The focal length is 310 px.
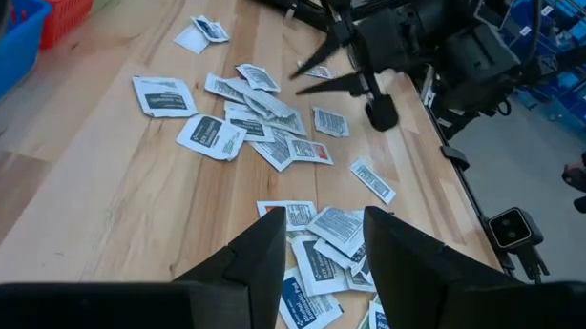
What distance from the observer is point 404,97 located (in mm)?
605

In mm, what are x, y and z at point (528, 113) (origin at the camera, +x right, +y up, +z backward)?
(3299, 710, -4237)

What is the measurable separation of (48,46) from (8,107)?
0.08 meters

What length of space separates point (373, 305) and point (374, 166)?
7.46 inches

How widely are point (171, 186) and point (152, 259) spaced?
0.06 metres

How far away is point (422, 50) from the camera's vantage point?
1.082 ft

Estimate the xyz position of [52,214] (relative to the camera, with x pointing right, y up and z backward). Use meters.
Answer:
(-0.157, -0.032, -0.203)

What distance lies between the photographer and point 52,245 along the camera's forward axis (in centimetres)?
19.2

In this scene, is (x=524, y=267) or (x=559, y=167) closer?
(x=524, y=267)

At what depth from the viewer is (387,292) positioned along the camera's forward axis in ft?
0.28

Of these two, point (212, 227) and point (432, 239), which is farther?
point (212, 227)

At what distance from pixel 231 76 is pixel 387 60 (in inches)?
7.56

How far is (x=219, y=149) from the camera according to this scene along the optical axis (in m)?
0.30

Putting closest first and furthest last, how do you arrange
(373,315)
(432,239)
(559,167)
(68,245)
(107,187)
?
(432,239) < (68,245) < (107,187) < (373,315) < (559,167)

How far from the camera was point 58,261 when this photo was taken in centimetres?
18.8

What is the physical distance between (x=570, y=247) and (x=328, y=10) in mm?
2999

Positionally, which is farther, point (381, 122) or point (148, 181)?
point (381, 122)

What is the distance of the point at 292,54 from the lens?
50.0 centimetres

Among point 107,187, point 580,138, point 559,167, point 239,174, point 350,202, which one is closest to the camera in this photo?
point 107,187

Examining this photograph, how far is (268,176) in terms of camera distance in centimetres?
30.9

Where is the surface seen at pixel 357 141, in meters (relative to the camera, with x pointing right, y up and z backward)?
(0.089, 0.031, -0.424)

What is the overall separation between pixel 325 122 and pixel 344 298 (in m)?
0.23

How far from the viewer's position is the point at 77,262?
192mm
